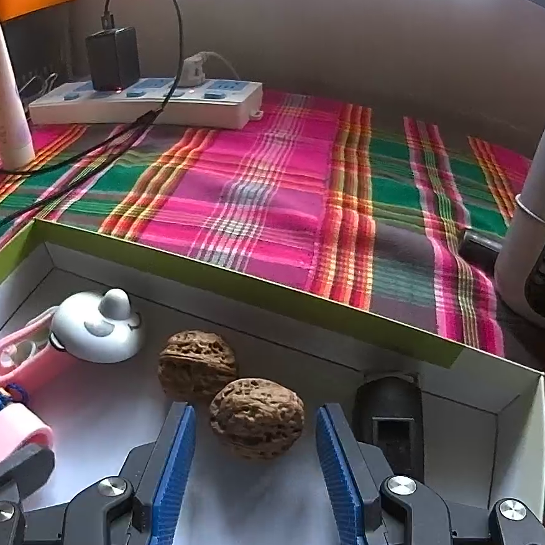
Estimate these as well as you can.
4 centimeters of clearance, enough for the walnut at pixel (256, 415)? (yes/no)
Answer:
Yes.
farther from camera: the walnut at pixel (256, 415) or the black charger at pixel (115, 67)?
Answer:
black charger
